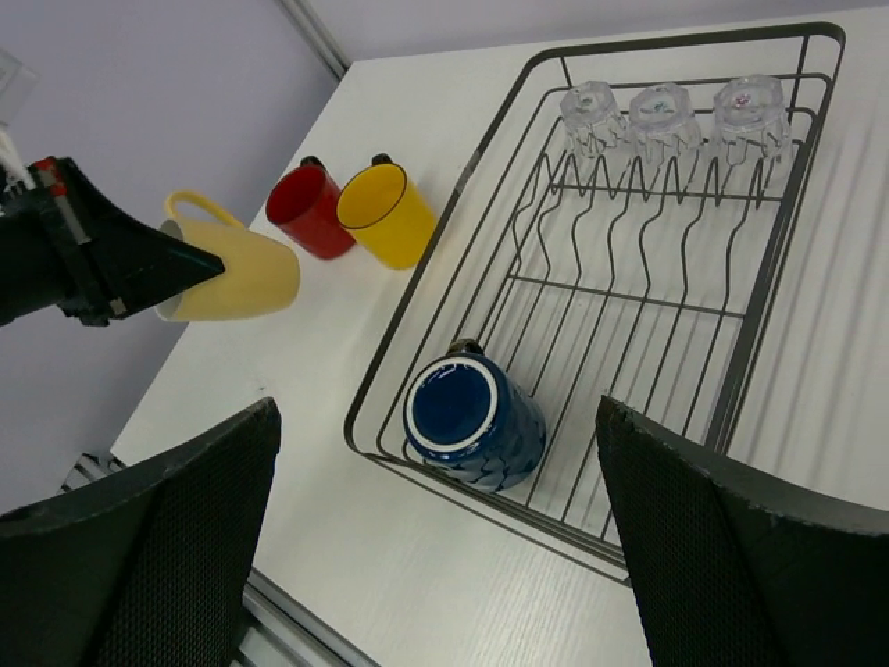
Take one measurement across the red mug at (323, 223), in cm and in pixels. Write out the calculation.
Physical size ~ 11.7 cm
Opposite edges: (282, 178), (347, 248)
Apparent size = sqrt((347 - 282)**2 + (248 - 178)**2) = 96 px
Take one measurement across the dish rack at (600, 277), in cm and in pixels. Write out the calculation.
Physical size ~ 42.6 cm
Opposite edges: (493, 521), (730, 31)
Apparent size = sqrt((730 - 493)**2 + (521 - 31)**2) = 544 px
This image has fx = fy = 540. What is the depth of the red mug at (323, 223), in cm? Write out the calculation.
Depth = focal length * physical size / apparent size = 540 * 11.7 / 96 = 65.8 cm
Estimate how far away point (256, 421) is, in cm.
13.0
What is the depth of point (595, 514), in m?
0.40
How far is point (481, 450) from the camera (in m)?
0.36
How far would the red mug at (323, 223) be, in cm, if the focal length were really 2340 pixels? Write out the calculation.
Depth = focal length * physical size / apparent size = 2340 * 11.7 / 96 = 285.2 cm
